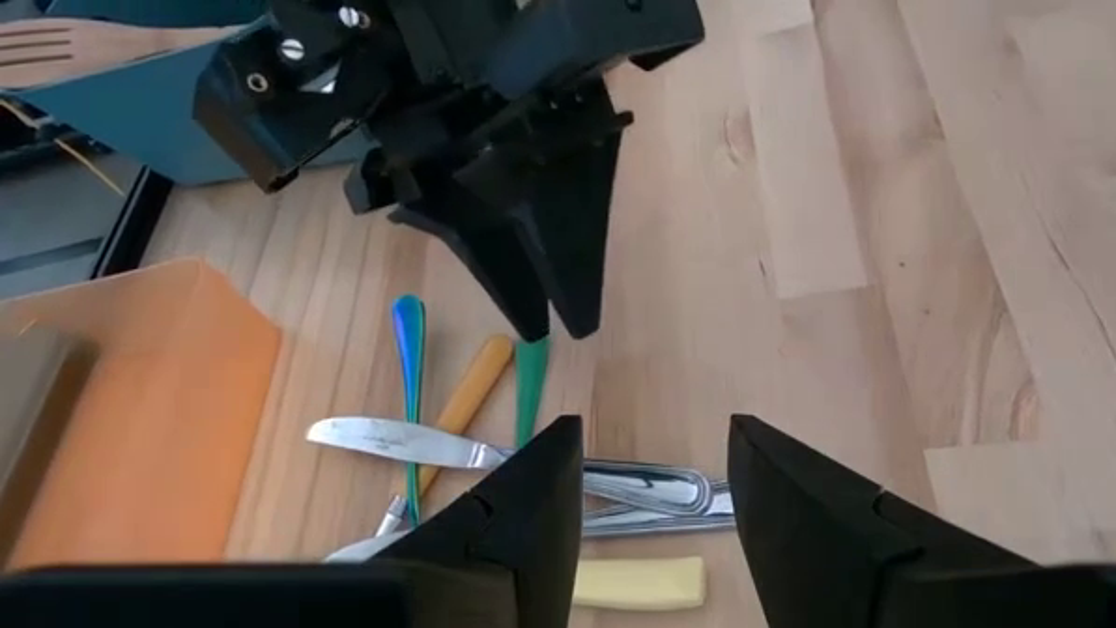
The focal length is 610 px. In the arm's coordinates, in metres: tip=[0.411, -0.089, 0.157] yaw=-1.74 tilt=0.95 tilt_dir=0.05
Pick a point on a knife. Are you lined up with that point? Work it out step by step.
Knife: pixel (666, 488)
Spot straight below the gripper: (749, 597)
Error right in the image ≈ -0.029 m
Error up in the image ≈ 0.044 m
Image right, in the arm's axes = (cos(yaw), sin(yaw)) = (cos(-1.74), sin(-1.74)) = (-0.168, -0.986)
Image up, in the arm's axes = (-sin(yaw), cos(yaw)) = (0.986, -0.168)
Move = error right × image right + error up × image up = -0.029 × (-0.168, -0.986) + 0.044 × (0.986, -0.168) = (0.048, 0.021) m
Goal = tip + move = (0.411, -0.089) + (0.048, 0.021) = (0.459, -0.068) m
Distance to move = √(0.048² + 0.021²) = 0.052 m
Lined up (within 0.02 m)? 0.052 ≥ 0.02, so no
